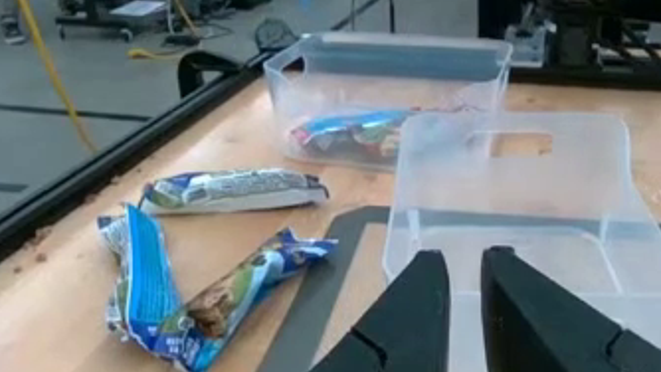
(1) Find the depth of pixel (30, 86). No need to be exact.
Solution: About 144 inches.
(2) depth from camera for pixel (590, 80)
No need to be exact.
Solution: About 27 inches.
(3) What's the depth to pixel (169, 151)? No need to be exact.
Solution: About 23 inches.
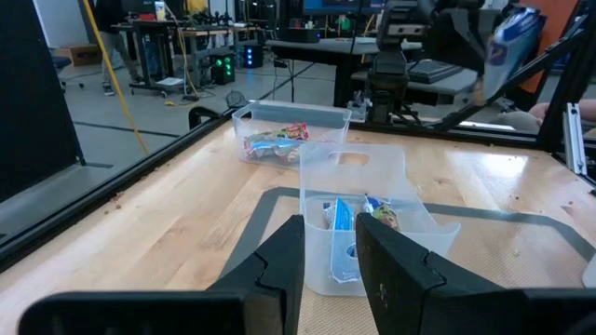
(4) Find the depth of pixel (247, 171). No need to be exact.
Solution: About 20 inches.
(5) depth from camera for pixel (180, 77)
No need to be exact.
Solution: About 181 inches.
(6) What's the depth to pixel (288, 223)? No need to be exact.
Solution: About 4 inches.
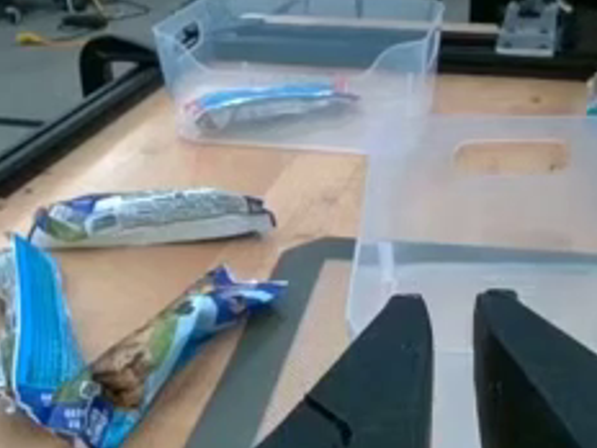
(7) Find the depth of pixel (142, 230). No need to be exact.
Solution: About 19 inches.
(8) depth from camera for pixel (585, 166)
No need to be exact.
Solution: About 16 inches.
(9) What's the depth to pixel (528, 29)? No need to be exact.
Solution: About 30 inches.
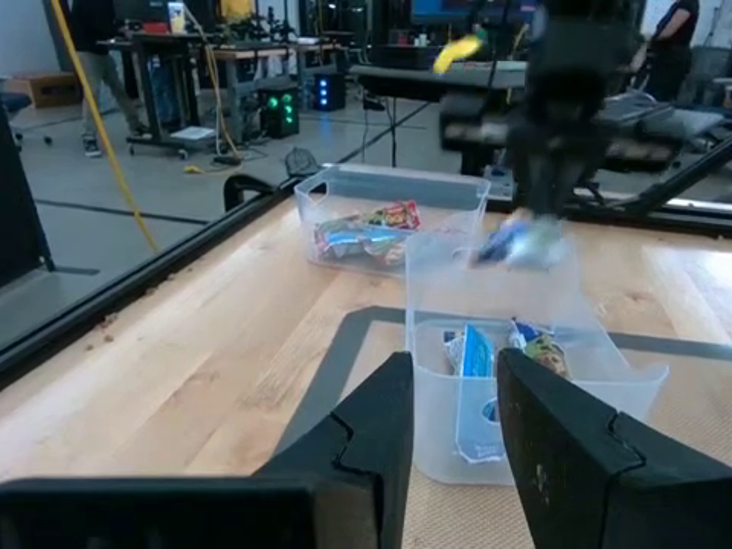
(10) Find the depth of pixel (12, 200). No need to be exact.
Solution: About 90 inches.
(11) depth from camera for pixel (633, 343)
No need to be exact.
Solution: About 16 inches.
(12) What's the depth to pixel (2, 375)? No need to be exact.
Solution: About 14 inches.
